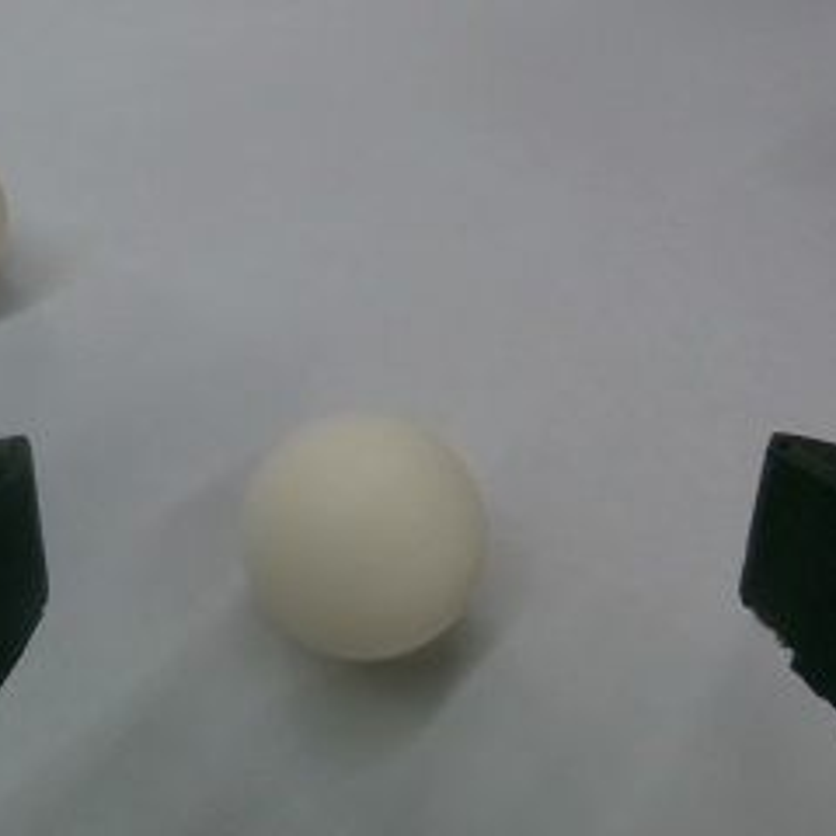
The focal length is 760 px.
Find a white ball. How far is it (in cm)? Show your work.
Position in the image: (360, 513)
Edge pixels: (365, 416), (365, 660)
Apparent size = 660 - 416 = 244 px
Actual size: about 3.7 cm
Depth = focal length * actual size / apparent size = 760 * 3.7 / 244 = 11.5 cm
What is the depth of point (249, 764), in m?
0.118
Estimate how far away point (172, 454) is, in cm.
15.7
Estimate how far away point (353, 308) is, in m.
0.192
